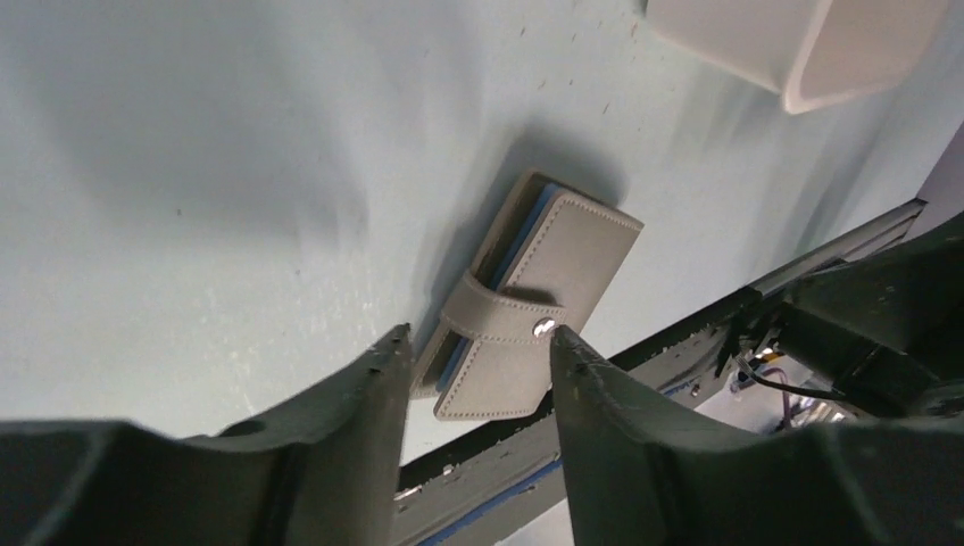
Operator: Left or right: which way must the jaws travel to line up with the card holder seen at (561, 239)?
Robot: Right.
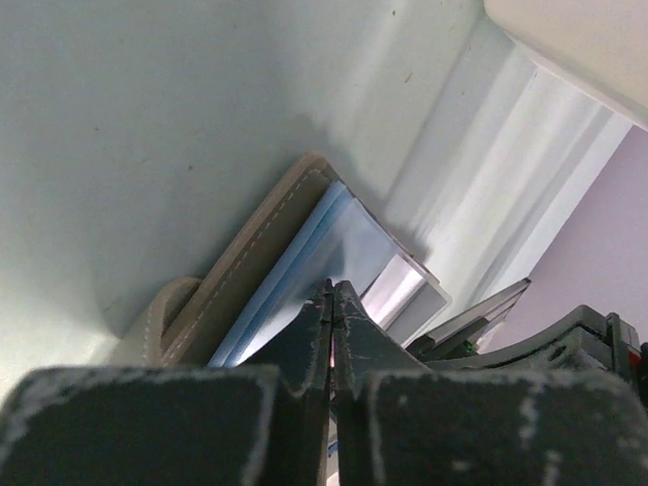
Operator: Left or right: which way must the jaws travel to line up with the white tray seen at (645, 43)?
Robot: Right.
